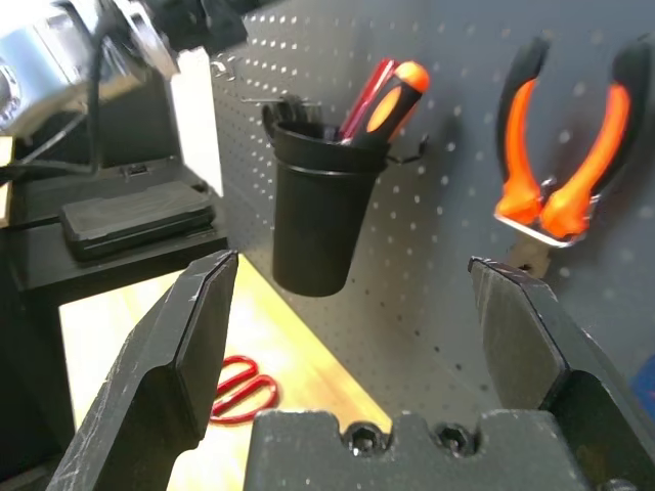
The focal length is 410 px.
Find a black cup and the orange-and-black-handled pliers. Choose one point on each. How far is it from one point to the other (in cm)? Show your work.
Black cup: at (325, 178), depth ≈ 26.2 cm
Orange-and-black-handled pliers: at (560, 217), depth ≈ 20.3 cm
Gap in the image plane ≈ 12.1 cm
Depth gap = 26.2 − 20.3 = 5.9 cm
Total distance = √(gap in the image plane² + depth gap²) = √(12.1² + 5.9²) = 13.5 cm
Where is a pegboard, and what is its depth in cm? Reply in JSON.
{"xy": [401, 326], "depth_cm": 38.3}
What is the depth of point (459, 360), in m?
0.327
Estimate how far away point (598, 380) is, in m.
0.074
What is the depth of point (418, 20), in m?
0.280
